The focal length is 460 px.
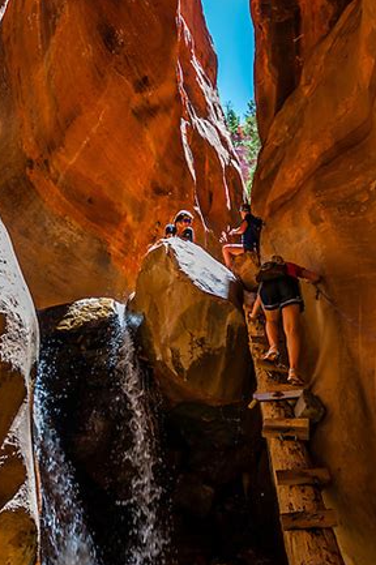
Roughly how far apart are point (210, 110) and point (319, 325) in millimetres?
15250

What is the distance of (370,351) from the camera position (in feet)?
15.8

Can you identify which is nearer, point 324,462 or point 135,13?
point 324,462

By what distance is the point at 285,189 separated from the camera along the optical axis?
7789mm

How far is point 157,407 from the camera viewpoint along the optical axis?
7.98 meters

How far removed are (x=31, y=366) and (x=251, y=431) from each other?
4684 mm

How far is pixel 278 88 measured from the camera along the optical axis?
10461 mm

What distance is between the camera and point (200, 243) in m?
15.3

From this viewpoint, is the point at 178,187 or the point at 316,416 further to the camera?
the point at 178,187

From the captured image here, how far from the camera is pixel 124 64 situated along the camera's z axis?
42.8 ft

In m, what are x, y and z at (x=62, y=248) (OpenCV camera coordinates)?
(-3.39, -0.91, 12.31)

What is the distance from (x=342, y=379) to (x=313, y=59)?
608cm

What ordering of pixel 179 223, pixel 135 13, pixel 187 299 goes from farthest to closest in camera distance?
pixel 135 13, pixel 179 223, pixel 187 299

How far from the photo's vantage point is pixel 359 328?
5.03m

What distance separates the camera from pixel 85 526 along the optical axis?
276 inches

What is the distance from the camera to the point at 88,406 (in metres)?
7.85

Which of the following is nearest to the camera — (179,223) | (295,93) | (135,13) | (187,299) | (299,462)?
(299,462)

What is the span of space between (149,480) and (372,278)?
514 centimetres

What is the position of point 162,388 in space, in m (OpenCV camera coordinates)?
(-0.44, 1.83, 7.85)

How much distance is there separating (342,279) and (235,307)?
239 cm

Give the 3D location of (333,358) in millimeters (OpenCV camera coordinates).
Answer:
(1748, 911, 5483)

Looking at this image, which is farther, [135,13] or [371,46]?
[135,13]

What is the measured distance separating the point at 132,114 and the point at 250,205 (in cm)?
589
